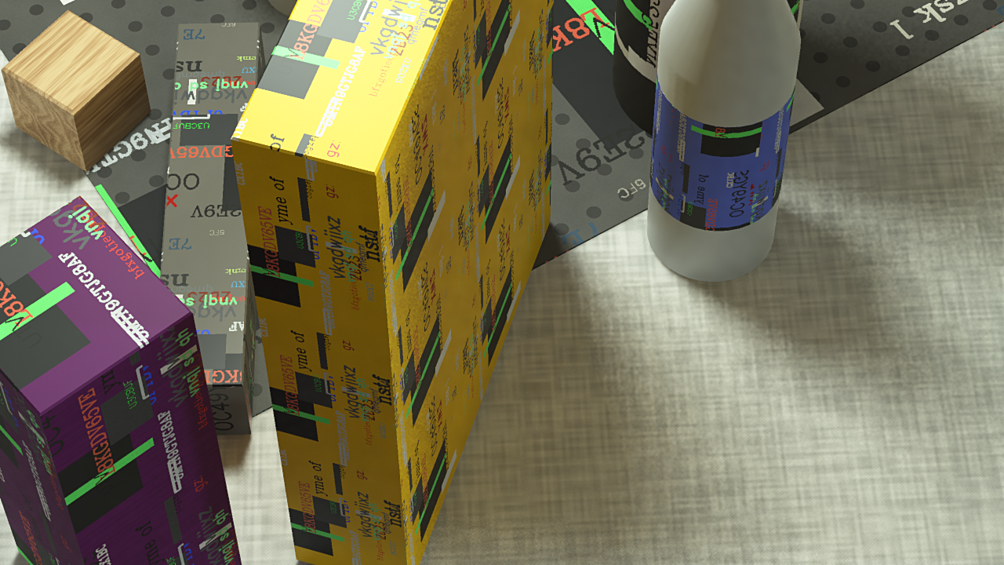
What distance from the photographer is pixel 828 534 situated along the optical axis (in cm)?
107.7

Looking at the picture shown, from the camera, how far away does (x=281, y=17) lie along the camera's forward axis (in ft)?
4.09

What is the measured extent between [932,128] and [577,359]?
0.720 feet

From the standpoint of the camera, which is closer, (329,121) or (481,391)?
(329,121)

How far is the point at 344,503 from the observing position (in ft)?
3.33

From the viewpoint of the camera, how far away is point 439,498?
107.5 cm

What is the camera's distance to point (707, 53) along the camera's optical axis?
1032mm

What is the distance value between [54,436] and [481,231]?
21.0 cm

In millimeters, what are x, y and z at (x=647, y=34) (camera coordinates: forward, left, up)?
(1147, -67, 114)

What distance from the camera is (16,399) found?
0.90 m

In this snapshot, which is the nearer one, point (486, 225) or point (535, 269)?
point (486, 225)

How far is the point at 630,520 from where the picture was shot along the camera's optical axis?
108.2cm

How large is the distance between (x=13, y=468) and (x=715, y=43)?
0.33m

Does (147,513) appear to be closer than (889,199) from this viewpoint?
Yes

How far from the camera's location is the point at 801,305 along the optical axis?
114.6cm

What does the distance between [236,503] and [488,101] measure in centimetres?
23.5

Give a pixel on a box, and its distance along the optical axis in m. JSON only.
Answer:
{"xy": [213, 209], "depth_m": 1.127}

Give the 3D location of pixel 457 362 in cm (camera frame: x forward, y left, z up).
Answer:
(103.8, 1.9, -3.3)
